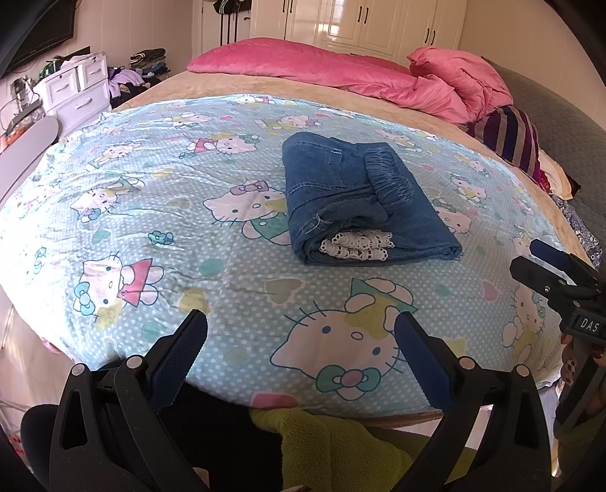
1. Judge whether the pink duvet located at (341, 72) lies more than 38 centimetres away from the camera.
Yes
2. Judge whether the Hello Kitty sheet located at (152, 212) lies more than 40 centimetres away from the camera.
No
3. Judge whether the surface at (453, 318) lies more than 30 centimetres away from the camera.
No
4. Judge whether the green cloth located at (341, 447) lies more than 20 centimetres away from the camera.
No
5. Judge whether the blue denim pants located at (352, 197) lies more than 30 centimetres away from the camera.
No
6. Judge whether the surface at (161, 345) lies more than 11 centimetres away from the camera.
No
